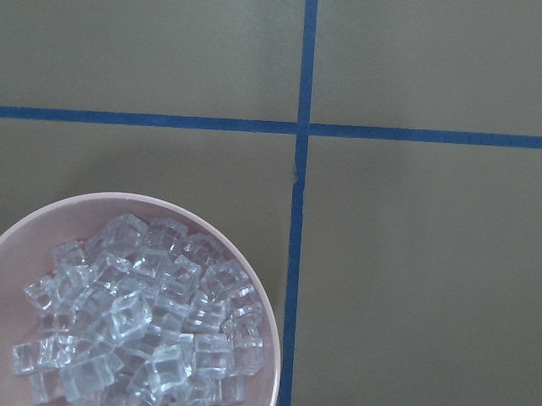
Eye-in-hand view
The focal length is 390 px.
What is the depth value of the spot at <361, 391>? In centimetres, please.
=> 32.6 cm.
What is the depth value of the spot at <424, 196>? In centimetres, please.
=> 32.5 cm.
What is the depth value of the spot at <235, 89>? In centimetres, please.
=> 33.0 cm.
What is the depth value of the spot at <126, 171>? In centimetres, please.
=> 33.2 cm.
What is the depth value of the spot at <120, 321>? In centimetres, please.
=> 27.2 cm.
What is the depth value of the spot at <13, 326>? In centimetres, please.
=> 27.5 cm.
